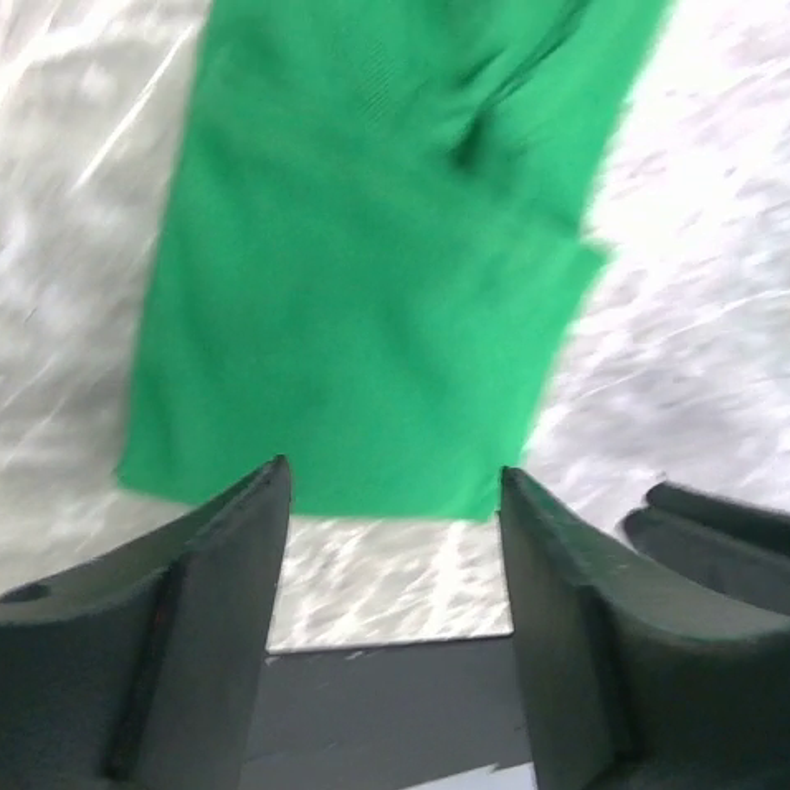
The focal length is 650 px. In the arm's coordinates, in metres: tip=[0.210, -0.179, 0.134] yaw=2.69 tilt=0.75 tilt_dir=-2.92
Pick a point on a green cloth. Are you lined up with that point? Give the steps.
Green cloth: at (375, 271)
Spot straight below the gripper: (224, 340)
Error right in the picture ≈ 0.057 m
Error up in the picture ≈ 0.019 m
Picture right, in the arm's axes = (cos(yaw), sin(yaw)) = (cos(2.69), sin(2.69)) = (-0.900, 0.436)
Picture up, in the arm's axes = (-sin(yaw), cos(yaw)) = (-0.436, -0.900)
Move = error right · picture right + error up · picture up = 0.057 · (-0.900, 0.436) + 0.019 · (-0.436, -0.900) = (-0.060, 0.008) m
Target = tip + move = (0.210, -0.179) + (-0.060, 0.008) = (0.150, -0.171) m
Length of the move = √((-0.060)² + 0.008²) = 0.061 m
Lined up (within 0.02 m)? 0.061 ≥ 0.02, so no
